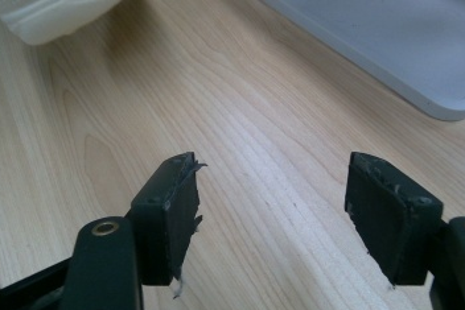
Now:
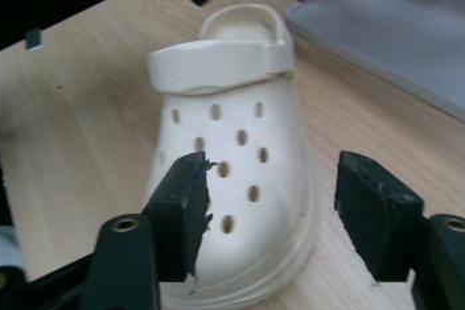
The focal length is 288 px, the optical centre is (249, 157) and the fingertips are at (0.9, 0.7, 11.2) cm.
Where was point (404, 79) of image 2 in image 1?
[365, 59]
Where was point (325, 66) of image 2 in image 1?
[284, 38]
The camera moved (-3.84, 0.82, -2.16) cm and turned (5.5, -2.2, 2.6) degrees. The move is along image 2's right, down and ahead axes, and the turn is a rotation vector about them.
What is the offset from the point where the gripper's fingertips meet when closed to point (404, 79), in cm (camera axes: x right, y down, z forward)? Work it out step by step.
Same point in image 1: (365, 59)
Lens distortion: small
Corrected for the turn = (365, 59) rotated by (-5.5, 2.2, -2.6) degrees = (371, 82)
Parallax in x = 371 - 404 = -33 px
Pixels from centre = 371 - 249 = 122 px
Depth = (focal length * move right - pixels from centre * move ahead) / parallax = (288 * (-3.84) - 122 * (-2.16)) / (-33) = (-1105.92 - (-263.52)) / (-33) = -842.4 / (-33) = 25.5 cm
Right of the camera ≈ 13.9 cm
Down from the camera ≈ -7.0 cm
From the fingertips = (right, down, depth) - fingertips = (13.9, -7.0, 25.5) - (0.9, 0.7, 11.2) = (13.0, -7.7, 14.3) cm
Would closing now pinch that exact spot? no
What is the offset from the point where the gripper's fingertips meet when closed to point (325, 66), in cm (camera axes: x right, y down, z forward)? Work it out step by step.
Same point in image 1: (284, 38)
Lens distortion: small
Corrected for the turn = (284, 38) rotated by (-5.5, 2.2, -2.6) degrees = (289, 67)
Parallax in x = 289 - 325 = -36 px
Pixels from centre = 289 - 249 = 40 px
Depth = (focal length * move right - pixels from centre * move ahead) / parallax = (288 * (-3.84) - 40 * (-2.16)) / (-36) = (-1105.92 - (-86.4)) / (-36) = -1019.52 / (-36) = 28.3 cm
Right of the camera = (x - centre x) * depth / focal length = (325 - 249) * 28.3 / 288 = 7.5 cm
Down from the camera = (y - centre y) * depth / focal length = (66 - 157) * 28.3 / 288 = -8.9 cm
From the fingertips = (right, down, depth) - fingertips = (7.5, -8.9, 28.3) - (0.9, 0.7, 11.2) = (6.6, -9.6, 17.1) cm
Would closing now pinch that exact spot? no
